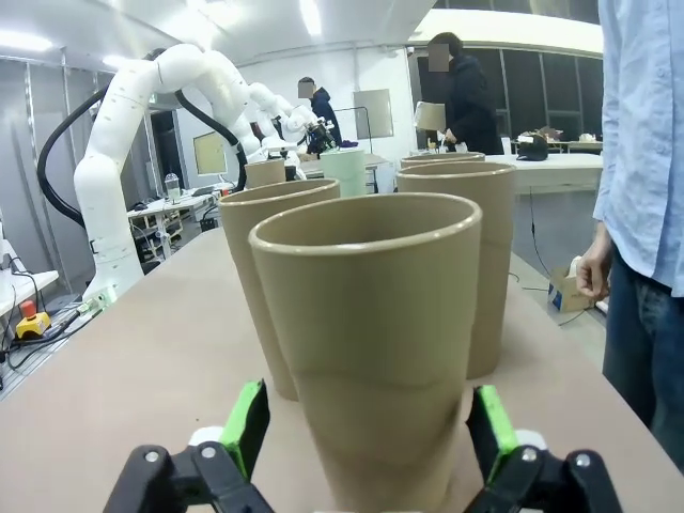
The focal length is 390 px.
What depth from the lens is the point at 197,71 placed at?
86.6 cm

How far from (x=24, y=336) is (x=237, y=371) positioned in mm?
817

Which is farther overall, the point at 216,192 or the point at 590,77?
the point at 590,77

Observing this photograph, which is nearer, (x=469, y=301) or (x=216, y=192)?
(x=469, y=301)

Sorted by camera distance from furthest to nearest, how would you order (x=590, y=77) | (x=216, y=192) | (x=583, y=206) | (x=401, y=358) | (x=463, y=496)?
(x=590, y=77) → (x=583, y=206) → (x=216, y=192) → (x=463, y=496) → (x=401, y=358)

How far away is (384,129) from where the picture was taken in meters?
5.278

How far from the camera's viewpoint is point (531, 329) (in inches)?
12.99

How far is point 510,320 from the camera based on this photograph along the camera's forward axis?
1.163 feet

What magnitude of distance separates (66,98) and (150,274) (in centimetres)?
368.7

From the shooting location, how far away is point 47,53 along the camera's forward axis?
2.444m

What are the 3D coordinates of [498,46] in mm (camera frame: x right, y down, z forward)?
(2400, -3409, 4892)

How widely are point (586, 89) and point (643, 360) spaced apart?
662.8 centimetres

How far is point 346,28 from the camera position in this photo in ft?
14.099

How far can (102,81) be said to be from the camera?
11.465ft

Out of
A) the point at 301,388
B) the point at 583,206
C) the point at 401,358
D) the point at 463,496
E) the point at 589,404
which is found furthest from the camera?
the point at 583,206

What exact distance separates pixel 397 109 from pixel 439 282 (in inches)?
225.75

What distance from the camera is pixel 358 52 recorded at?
5024 mm

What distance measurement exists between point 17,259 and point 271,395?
1.212 meters

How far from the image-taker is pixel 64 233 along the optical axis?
2.992 metres

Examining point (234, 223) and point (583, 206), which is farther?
point (583, 206)

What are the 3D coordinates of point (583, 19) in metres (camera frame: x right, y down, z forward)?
(4.114, -4.247, 4.643)

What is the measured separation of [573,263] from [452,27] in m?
4.594

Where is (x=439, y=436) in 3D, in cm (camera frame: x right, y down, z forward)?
(3.9, 6.9, 14.2)
